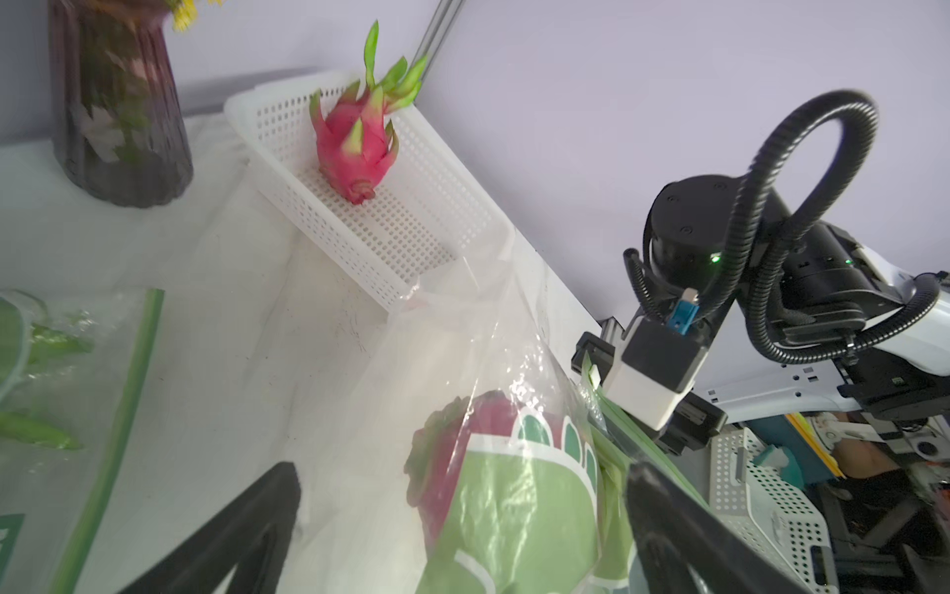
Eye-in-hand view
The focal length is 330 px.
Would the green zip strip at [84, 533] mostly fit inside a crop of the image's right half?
no
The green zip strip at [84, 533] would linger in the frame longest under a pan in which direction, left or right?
left
